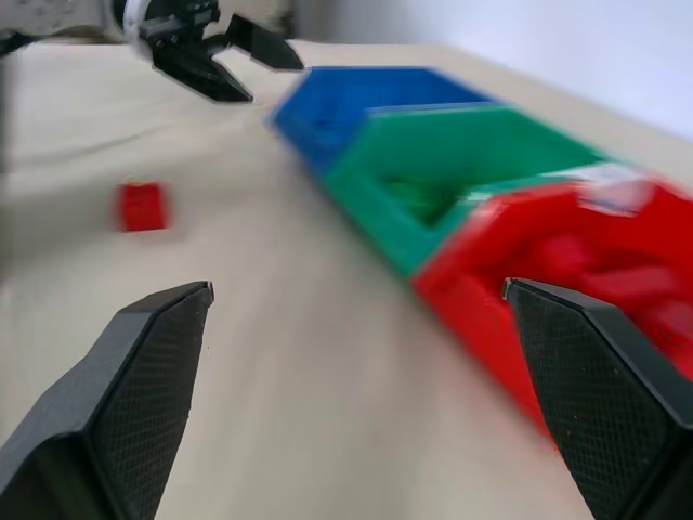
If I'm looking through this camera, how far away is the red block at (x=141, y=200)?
28.7 cm.
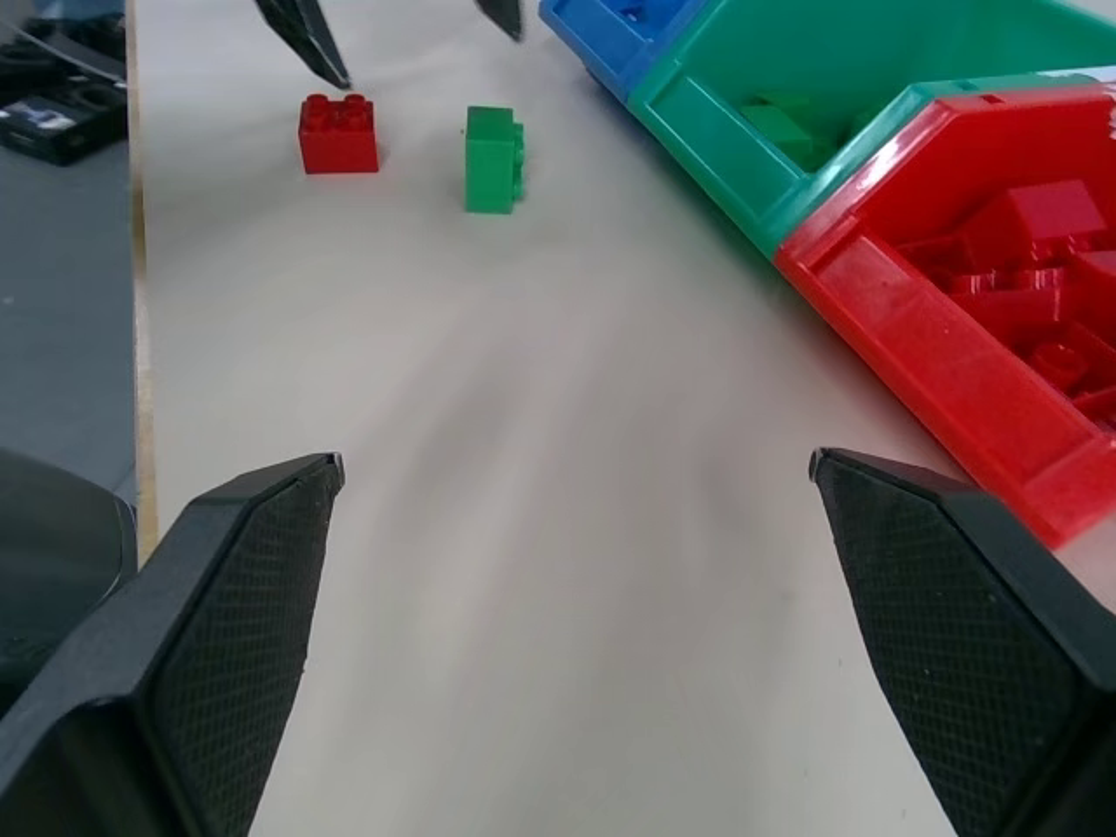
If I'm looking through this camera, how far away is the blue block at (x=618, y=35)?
31.5 cm.
